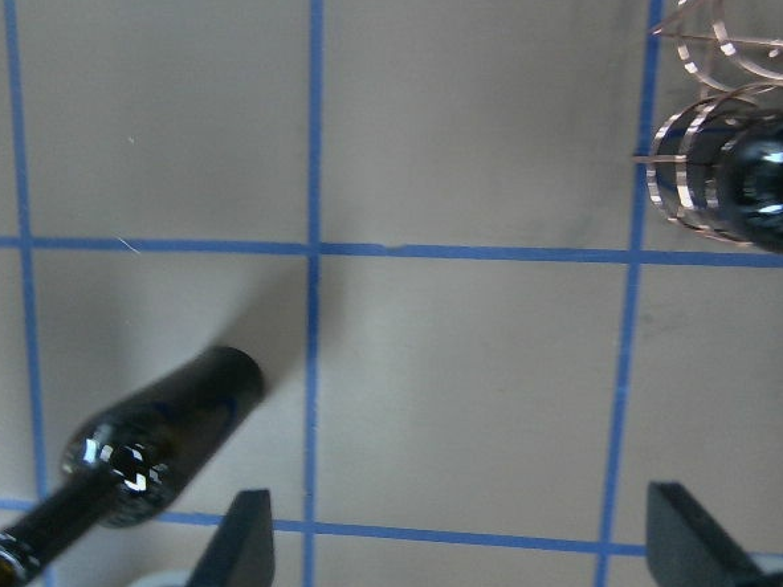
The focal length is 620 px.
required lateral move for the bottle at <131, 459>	left
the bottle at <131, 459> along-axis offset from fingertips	17.4 cm
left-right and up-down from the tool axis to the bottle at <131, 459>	left: 16.6 cm; down: 6.5 cm
